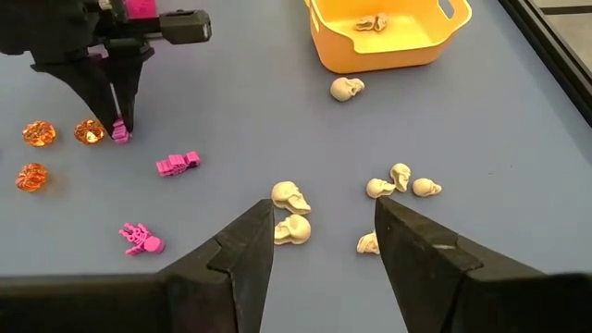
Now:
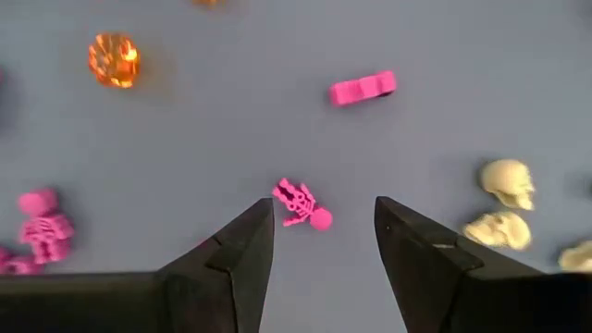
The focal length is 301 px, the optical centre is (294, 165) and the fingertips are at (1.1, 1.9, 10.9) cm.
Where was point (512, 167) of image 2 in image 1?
[280, 184]
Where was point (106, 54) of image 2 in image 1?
[26, 174]
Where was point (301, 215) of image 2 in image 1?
[137, 243]
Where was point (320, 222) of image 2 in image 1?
[151, 246]
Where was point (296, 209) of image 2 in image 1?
[134, 239]
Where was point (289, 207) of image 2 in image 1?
[129, 239]
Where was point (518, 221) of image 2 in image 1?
[298, 218]
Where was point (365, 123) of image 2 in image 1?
[185, 183]
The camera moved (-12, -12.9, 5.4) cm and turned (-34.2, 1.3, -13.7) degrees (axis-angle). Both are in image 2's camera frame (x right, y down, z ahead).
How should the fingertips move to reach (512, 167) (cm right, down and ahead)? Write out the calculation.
Match in image 1: (280, 184)
Lens distortion: small
Corrected for the turn = (280, 184) rotated by (34.2, -1.3, 13.7) degrees = (290, -17)
Disparity in x = 290 - 512 = -222 px
Pixels from centre = 290 - 294 = -4 px
Depth = (focal length * move right - pixels from centre * move ahead) / disparity = (301 * (-12) - (-4) * 5.4) / (-222) = (-3612 - (-21.6)) / (-222) = -3590.4 / (-222) = 16.2 cm
Right of the camera: about 11.9 cm
Down from the camera: about 0.1 cm
Offset = (right, down, depth) - fingertips = (11.9, 0.1, 16.2) - (1.1, 1.9, 10.9) = (10.8, -1.8, 5.3) cm
Would closing now pinch that exact spot? no
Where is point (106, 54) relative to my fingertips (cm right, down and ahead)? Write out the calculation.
Match in image 1: (26, 174)
Lens distortion: small
Corrected for the turn = (26, 174) rotated by (34.2, -1.3, 13.7) degrees = (-31, -122)
Disparity in y = -122 - 54 = -176 px
Pixels from centre = -122 - 165 = -287 px
Depth = (focal length * move down - pixels from centre * move ahead) / disparity = (301 * (-12.9) - (-287) * 5.4) / (-176) = (-3882.9 - (-1549.8)) / (-176) = -2333.1 / (-176) = 13.3 cm
Right of the camera = (x - centre x) * depth / focal length = (106 - 294) * 13.3 / 301 = -8.3 cm
Down from the camera = (y - centre y) * depth / focal length = (54 - 165) * 13.3 / 301 = -4.9 cm
Offset = (right, down, depth) - fingertips = (-8.3, -4.9, 13.3) - (1.1, 1.9, 10.9) = (-9.4, -6.8, 2.4) cm
Would closing now pinch that exact spot? no
